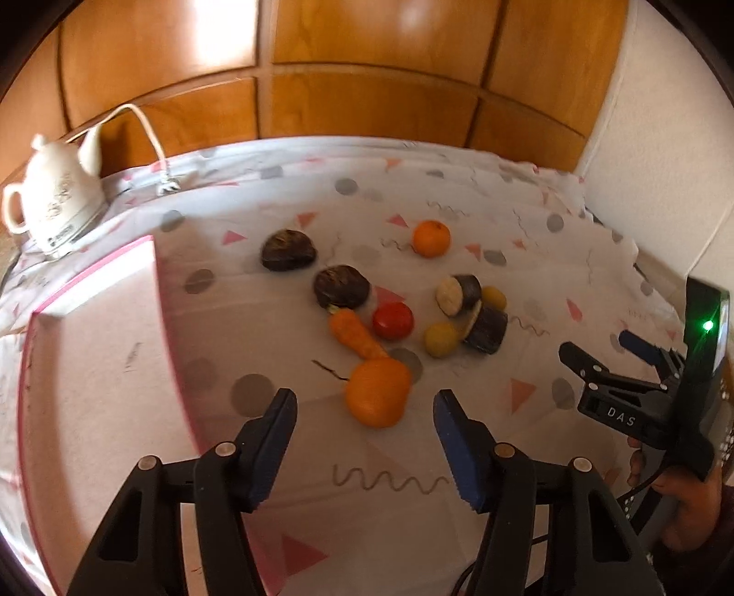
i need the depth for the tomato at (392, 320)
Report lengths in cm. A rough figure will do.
19 cm.
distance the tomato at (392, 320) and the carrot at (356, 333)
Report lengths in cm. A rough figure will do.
3 cm.
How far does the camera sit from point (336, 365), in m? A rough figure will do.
0.19 m.
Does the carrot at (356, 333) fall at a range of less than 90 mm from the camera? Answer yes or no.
No.
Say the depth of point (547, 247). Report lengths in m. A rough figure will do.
0.33 m.
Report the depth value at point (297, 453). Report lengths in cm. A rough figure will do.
15 cm.
